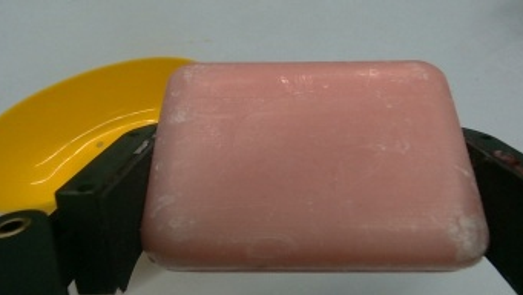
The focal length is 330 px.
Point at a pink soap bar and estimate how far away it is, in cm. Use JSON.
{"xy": [312, 172], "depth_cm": 7.3}
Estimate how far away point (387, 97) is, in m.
0.082
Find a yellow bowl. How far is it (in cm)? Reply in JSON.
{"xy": [45, 139], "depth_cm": 18.2}
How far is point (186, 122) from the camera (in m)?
0.080
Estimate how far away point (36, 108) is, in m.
0.177
